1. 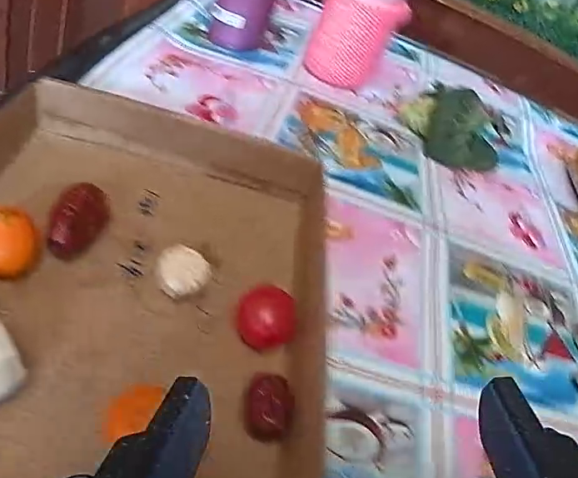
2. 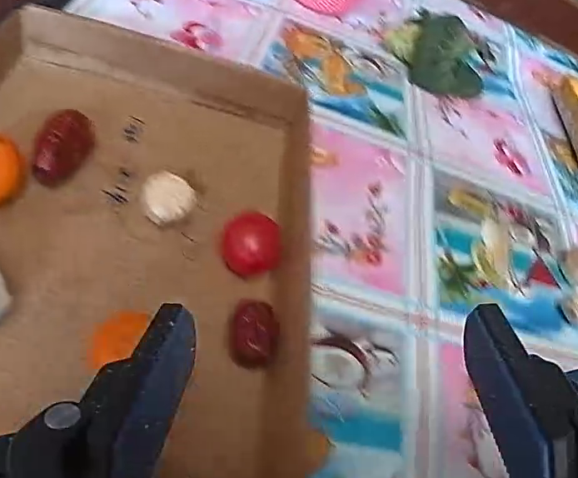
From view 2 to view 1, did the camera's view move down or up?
up
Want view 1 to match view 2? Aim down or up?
down
